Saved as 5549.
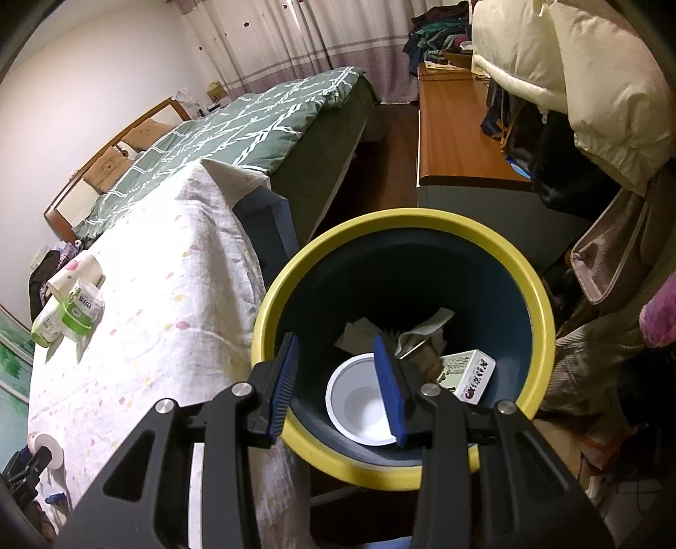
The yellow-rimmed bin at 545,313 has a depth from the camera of 139 mm.
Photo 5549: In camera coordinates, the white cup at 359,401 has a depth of 242 mm.
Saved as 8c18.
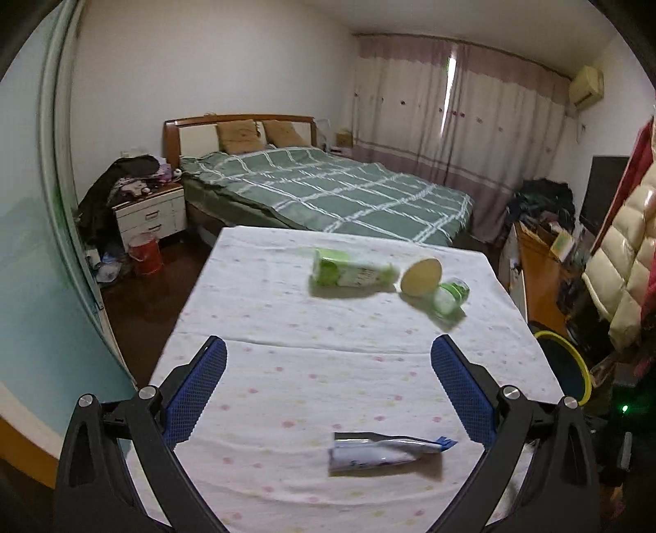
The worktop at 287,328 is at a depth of 338 mm.
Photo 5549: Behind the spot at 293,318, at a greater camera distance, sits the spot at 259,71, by 1967 mm.
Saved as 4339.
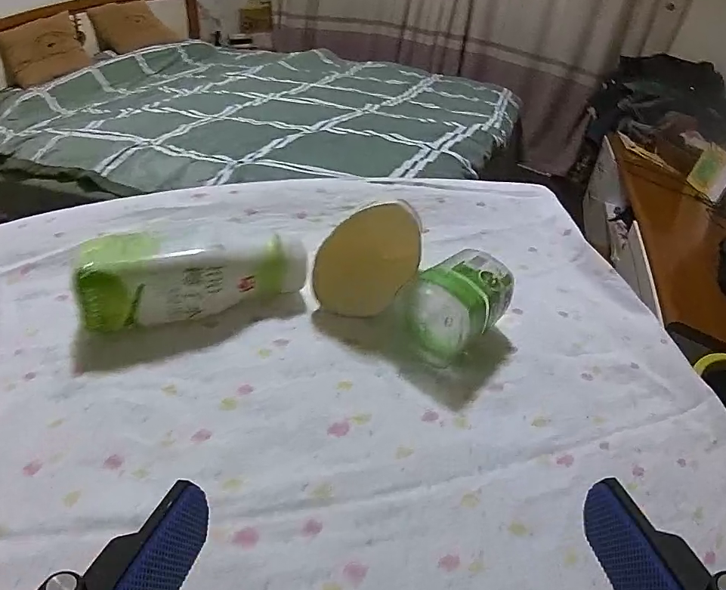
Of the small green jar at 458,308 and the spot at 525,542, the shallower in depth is the spot at 525,542.
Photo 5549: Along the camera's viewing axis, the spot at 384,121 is 2096 mm out.
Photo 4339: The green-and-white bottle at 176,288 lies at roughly 260 mm from the camera.
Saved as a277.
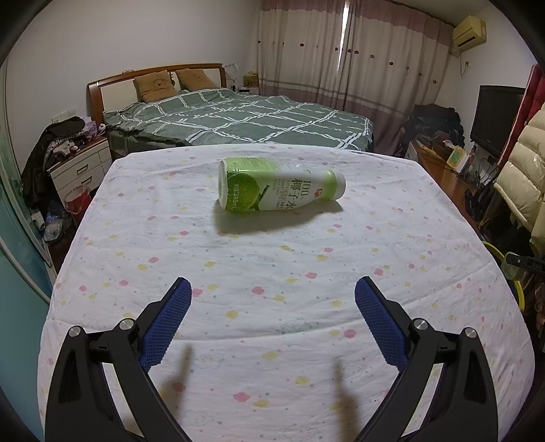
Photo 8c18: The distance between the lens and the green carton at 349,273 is 407 mm.
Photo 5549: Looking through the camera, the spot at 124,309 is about 200 mm away.
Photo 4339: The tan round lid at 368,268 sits 279 mm from the camera.
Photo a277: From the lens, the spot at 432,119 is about 1520 mm away.
